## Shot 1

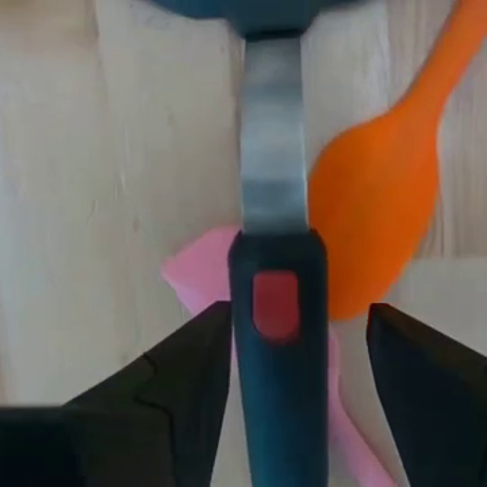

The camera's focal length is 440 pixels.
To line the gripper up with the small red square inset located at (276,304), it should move 6mm to the left and 2mm up.
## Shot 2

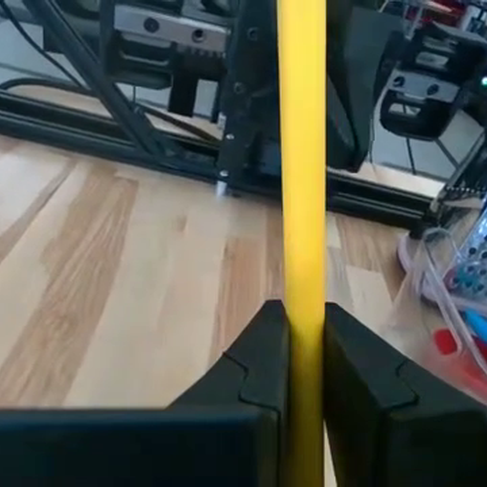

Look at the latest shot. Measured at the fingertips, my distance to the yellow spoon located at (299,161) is 42mm.
